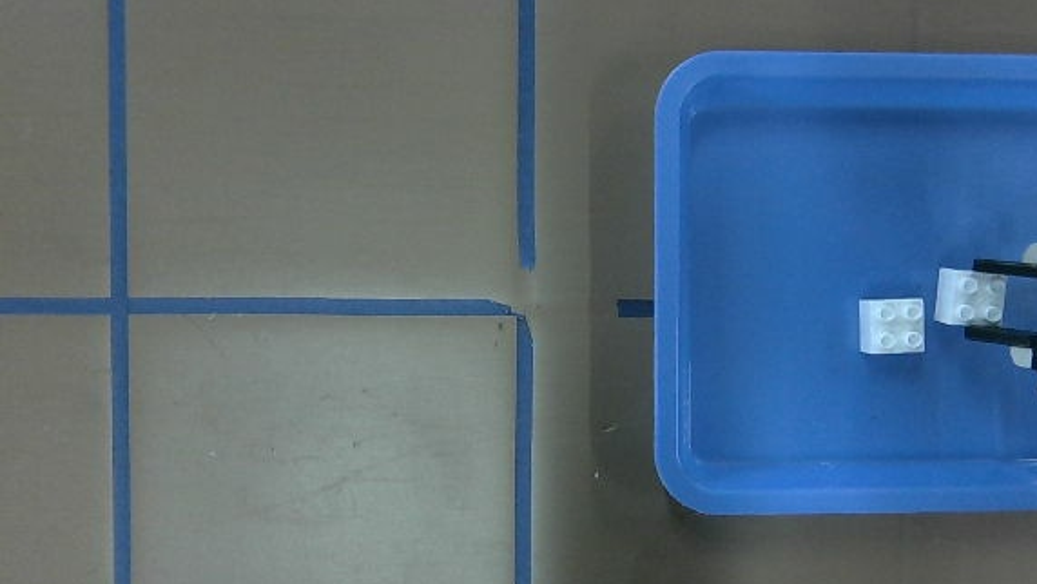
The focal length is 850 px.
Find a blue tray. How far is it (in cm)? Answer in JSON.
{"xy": [823, 180], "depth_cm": 50.1}
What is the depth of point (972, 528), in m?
0.525
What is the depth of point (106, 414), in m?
0.500
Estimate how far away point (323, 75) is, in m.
0.483
